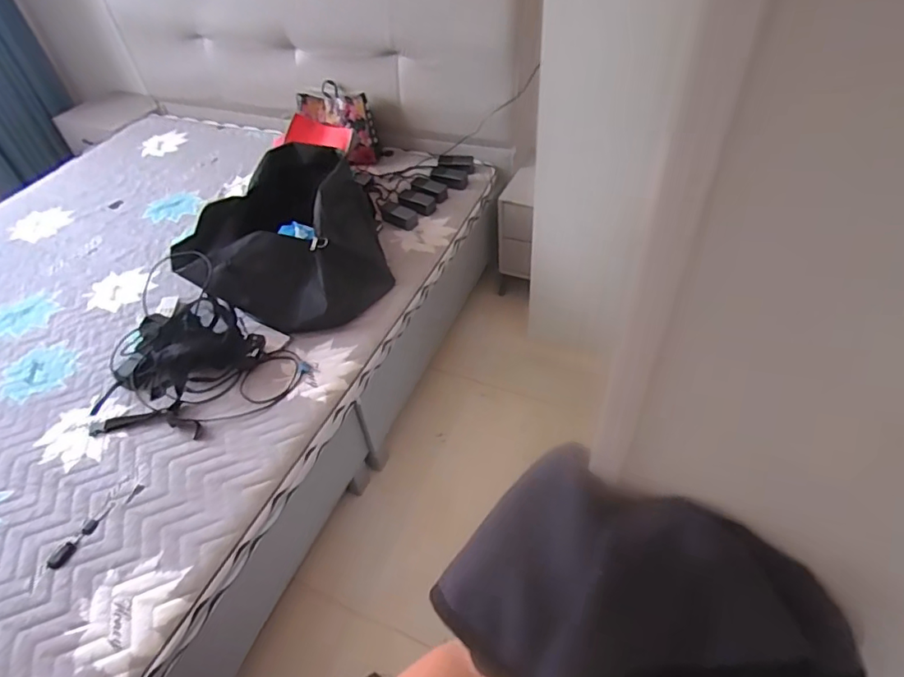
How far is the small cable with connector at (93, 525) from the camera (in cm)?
110.6
